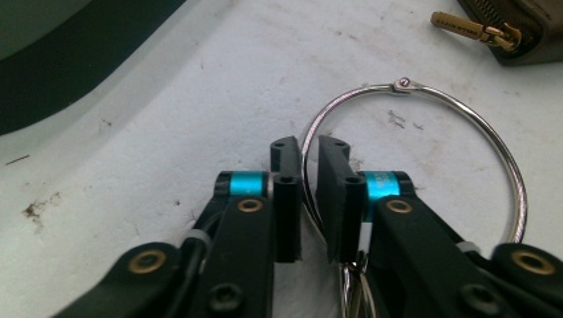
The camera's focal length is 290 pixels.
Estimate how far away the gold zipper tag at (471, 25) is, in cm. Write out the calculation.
Actual size ≈ 3.8 cm
Endpoints: (434, 13), (519, 41)
Size in the image = √((519 - 434)² + (41 - 13)²) = 89 px
Distance from the camera = focal length · actual size / size in the image = 290 · 3.8 / 89 = 12.4 cm
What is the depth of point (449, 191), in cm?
11.4
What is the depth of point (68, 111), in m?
0.119
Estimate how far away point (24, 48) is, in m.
0.094
